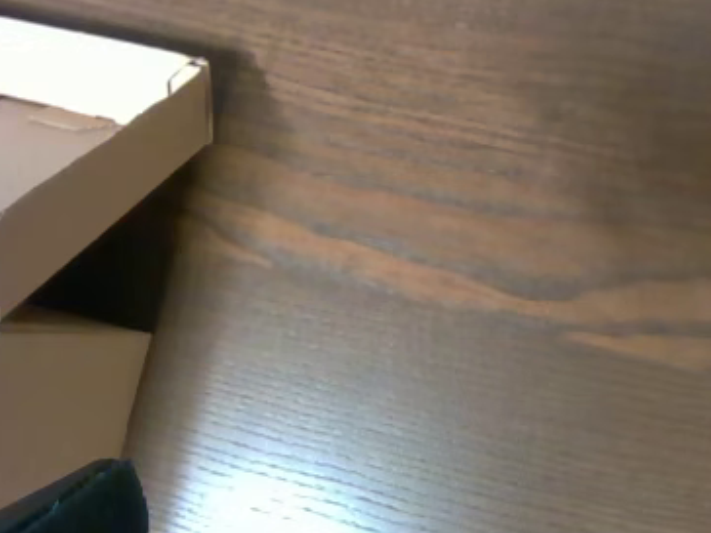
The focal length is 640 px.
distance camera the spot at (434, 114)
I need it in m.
~0.299 metres.
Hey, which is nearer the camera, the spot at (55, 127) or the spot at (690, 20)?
The spot at (690, 20).
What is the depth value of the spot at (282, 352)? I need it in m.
~0.303 metres.
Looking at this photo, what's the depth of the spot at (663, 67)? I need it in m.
~0.276 metres.
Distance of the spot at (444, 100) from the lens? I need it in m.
~0.298 metres.
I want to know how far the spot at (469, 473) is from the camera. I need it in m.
~0.276 metres.
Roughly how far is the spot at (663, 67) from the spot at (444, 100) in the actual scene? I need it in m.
~0.103 metres.
